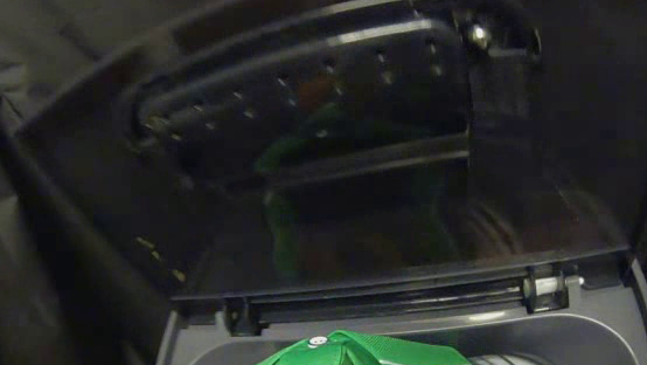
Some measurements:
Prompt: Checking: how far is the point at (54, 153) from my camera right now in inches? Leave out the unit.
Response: 22.6

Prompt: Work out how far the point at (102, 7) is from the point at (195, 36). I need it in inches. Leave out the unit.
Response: 7.3

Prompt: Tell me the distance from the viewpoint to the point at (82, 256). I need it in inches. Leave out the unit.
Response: 25.1

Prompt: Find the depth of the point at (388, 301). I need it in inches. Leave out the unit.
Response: 10.6

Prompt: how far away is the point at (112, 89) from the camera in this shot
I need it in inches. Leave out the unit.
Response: 21.6

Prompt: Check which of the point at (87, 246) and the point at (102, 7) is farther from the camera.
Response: point at (87, 246)

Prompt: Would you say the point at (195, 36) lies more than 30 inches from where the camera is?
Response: nope

